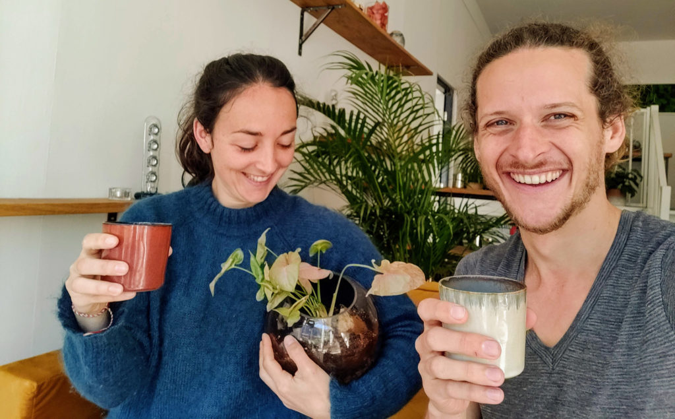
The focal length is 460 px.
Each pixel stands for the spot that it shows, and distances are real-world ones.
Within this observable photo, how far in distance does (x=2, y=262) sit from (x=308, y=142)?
1.33 metres

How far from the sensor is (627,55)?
1176mm

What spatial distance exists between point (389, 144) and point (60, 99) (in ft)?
4.96

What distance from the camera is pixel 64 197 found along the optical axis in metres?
1.42

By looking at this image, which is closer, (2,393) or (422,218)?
(2,393)

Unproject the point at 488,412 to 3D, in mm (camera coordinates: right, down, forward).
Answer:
(299, 400, 908)

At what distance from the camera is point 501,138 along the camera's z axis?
37.5 inches

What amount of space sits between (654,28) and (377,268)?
8.54m

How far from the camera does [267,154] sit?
109cm

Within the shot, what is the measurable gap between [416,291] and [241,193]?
2.50ft

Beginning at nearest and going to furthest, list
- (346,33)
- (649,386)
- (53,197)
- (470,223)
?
1. (649,386)
2. (53,197)
3. (470,223)
4. (346,33)

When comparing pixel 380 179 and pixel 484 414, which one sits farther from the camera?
pixel 380 179

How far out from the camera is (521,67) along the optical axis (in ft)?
3.05

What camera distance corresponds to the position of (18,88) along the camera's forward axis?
127cm

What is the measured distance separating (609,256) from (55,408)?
133 cm

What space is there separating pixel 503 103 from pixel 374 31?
2.15 metres

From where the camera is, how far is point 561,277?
93cm

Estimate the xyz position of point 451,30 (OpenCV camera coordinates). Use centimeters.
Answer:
(140, -219, 564)

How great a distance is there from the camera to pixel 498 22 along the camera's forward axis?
7324 millimetres

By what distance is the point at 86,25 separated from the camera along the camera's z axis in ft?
4.65

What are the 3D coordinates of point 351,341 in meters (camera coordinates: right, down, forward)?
(0.02, 0.21, 0.74)

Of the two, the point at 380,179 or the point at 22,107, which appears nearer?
the point at 22,107

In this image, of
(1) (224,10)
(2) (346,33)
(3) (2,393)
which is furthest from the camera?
(2) (346,33)
